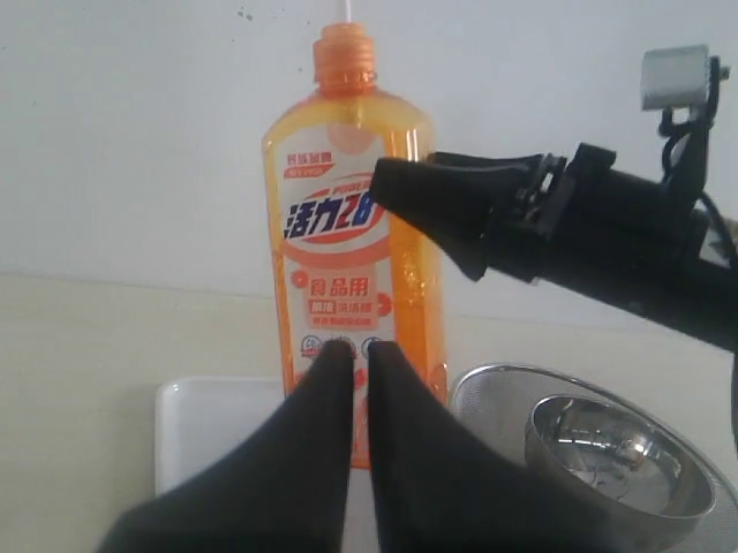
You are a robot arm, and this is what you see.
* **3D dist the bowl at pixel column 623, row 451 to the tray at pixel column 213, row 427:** 334 millimeters.
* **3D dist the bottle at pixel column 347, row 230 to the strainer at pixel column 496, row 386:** 295 millimeters.
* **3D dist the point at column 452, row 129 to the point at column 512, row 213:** 376 millimeters.
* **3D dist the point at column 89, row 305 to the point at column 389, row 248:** 397 millimeters.
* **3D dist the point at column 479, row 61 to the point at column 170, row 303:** 413 millimeters.
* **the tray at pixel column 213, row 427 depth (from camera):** 441 millimeters.
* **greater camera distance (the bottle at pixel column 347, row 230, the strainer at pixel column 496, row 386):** The strainer.
